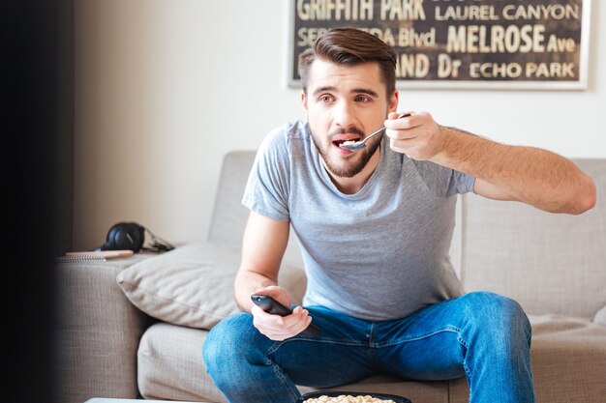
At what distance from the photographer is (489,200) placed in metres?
2.56

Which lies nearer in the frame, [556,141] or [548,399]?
[548,399]

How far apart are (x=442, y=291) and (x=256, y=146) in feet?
4.40

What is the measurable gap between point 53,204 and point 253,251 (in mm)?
610

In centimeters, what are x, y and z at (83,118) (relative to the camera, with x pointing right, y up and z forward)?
(-84, 32, 311)

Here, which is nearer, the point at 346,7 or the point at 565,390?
the point at 565,390

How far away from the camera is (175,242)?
3.09m

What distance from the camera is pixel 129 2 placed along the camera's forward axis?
3.06 m

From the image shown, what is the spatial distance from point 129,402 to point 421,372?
0.66m

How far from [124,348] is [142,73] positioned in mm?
1304

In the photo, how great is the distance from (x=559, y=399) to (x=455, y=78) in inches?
53.3

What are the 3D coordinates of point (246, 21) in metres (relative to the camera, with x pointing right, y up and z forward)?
(-0.21, 0.67, 3.02)

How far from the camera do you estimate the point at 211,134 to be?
3.06 metres

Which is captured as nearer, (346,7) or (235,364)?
(235,364)

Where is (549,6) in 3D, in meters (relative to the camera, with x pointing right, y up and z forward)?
(0.85, 0.68, 2.79)

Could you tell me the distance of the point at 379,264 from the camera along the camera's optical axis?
1814 millimetres

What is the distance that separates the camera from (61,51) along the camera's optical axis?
9.09 ft

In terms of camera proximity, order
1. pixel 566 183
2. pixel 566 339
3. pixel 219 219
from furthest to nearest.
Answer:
pixel 219 219
pixel 566 339
pixel 566 183

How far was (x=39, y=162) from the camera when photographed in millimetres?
1210

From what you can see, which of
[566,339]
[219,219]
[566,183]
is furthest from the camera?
[219,219]

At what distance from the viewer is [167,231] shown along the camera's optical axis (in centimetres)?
310

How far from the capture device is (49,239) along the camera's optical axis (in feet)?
3.95

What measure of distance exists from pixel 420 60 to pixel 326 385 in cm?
147
